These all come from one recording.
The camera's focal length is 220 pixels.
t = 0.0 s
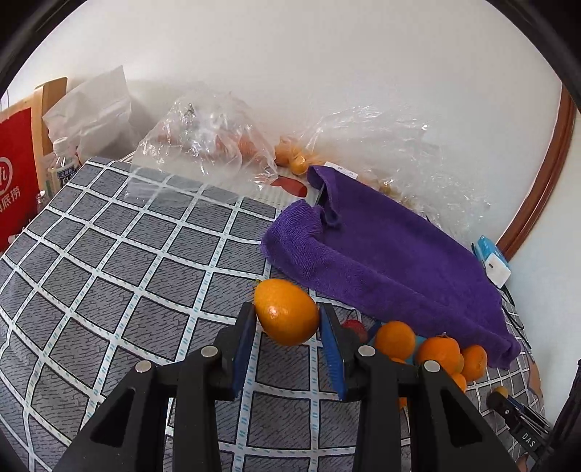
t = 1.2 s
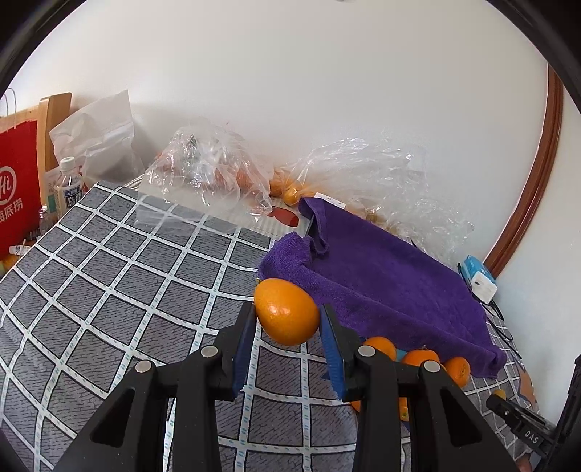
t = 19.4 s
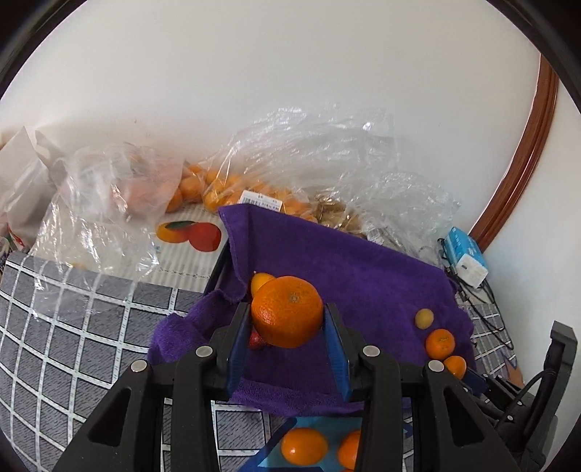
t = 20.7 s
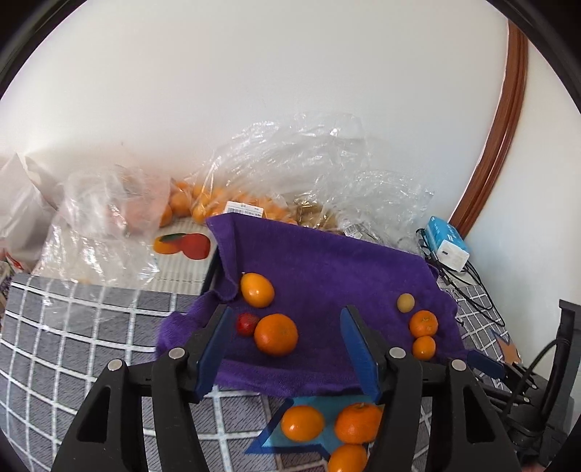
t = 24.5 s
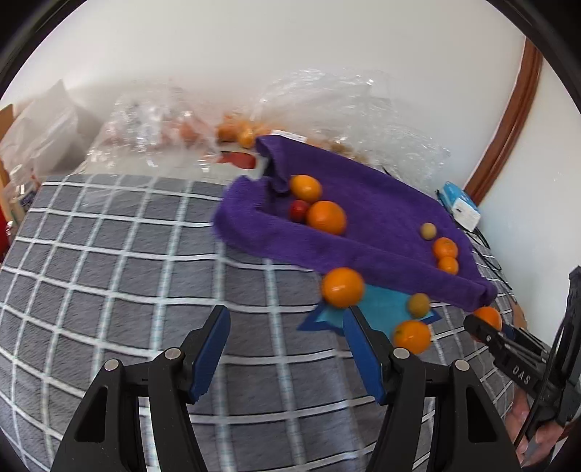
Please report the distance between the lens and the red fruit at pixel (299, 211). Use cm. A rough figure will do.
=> 22
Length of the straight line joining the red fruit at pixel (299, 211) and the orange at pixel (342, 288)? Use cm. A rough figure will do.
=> 9
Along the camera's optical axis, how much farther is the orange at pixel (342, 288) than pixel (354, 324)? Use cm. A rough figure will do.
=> 7
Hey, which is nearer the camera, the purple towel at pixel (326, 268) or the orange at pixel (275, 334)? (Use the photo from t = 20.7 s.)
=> orange
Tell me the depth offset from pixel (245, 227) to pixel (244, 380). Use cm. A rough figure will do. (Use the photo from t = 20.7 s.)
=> -14
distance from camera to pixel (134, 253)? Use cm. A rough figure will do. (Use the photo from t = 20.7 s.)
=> 20
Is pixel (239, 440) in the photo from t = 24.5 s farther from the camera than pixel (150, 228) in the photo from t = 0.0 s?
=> No
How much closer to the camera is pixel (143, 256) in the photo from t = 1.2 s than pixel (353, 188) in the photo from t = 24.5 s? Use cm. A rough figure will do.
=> 15
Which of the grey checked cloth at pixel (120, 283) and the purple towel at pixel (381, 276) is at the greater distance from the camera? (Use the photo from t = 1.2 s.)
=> purple towel
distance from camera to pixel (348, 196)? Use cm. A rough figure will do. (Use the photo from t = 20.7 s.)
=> 37
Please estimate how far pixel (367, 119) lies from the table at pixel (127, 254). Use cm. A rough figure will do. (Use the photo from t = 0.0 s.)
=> 39
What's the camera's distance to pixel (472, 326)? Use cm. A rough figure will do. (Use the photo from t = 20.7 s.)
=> 29
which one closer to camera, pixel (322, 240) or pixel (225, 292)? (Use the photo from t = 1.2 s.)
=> pixel (225, 292)
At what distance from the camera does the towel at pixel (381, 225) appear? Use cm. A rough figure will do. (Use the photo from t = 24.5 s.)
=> 28
